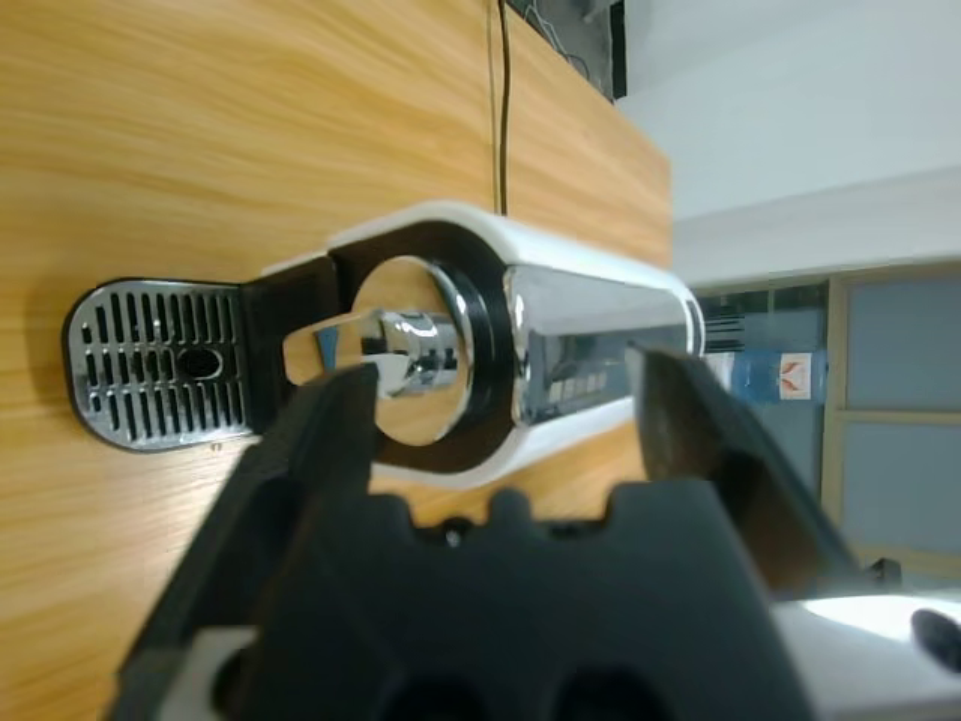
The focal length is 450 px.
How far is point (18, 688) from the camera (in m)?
0.189
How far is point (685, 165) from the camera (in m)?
2.055
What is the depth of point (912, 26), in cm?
151.9
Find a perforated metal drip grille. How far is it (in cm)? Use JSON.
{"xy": [155, 346], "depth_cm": 21.3}
